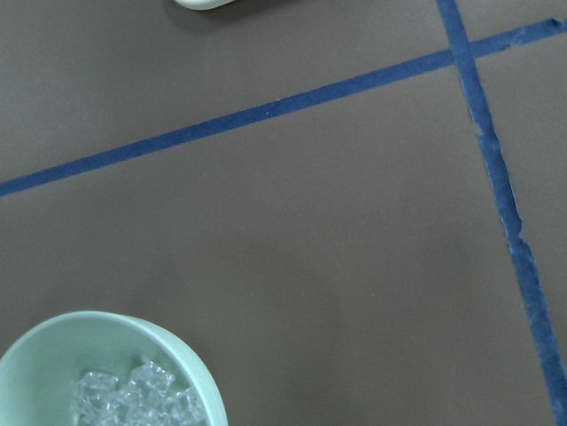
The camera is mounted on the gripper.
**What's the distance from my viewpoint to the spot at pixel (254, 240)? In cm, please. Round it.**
about 24 centimetres

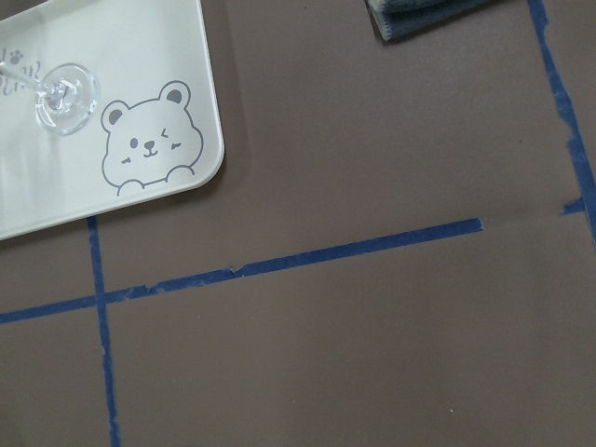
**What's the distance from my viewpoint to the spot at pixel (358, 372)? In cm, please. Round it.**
about 32 centimetres

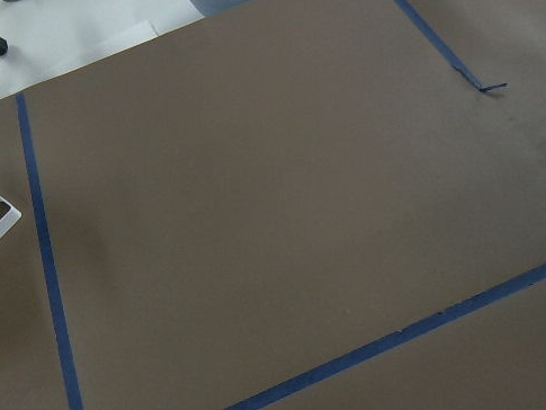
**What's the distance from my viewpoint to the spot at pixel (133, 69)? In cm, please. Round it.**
about 53 centimetres

